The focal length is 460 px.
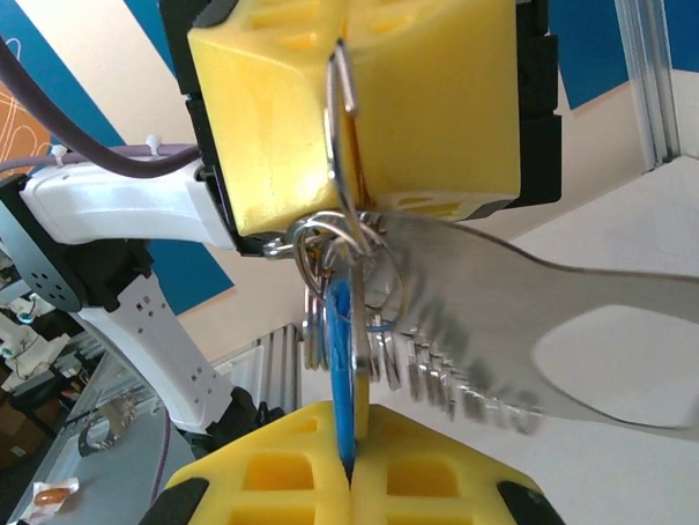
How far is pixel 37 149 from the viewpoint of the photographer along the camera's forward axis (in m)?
0.684

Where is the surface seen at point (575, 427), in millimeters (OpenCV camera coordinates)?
(231, 168, 460)

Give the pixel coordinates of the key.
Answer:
(347, 359)

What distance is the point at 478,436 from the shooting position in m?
0.503

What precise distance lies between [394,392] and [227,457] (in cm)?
55.7

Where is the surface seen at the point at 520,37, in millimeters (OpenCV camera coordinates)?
(45, -59, 119)

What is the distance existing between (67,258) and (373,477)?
37.5 cm

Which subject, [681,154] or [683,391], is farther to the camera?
[681,154]

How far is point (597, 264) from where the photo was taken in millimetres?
625

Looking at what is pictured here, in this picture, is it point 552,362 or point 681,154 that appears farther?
point 681,154

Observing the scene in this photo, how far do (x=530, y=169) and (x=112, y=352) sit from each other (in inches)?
18.07

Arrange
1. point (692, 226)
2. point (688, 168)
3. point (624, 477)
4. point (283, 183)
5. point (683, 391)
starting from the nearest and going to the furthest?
point (283, 183) < point (624, 477) < point (683, 391) < point (692, 226) < point (688, 168)

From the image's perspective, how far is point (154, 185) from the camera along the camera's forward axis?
10.74 inches

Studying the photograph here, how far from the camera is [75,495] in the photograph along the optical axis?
30.23 inches

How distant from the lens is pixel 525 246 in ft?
2.398

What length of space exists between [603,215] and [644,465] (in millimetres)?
410

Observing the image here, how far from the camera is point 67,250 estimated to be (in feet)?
1.176

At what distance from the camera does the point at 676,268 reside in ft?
1.822
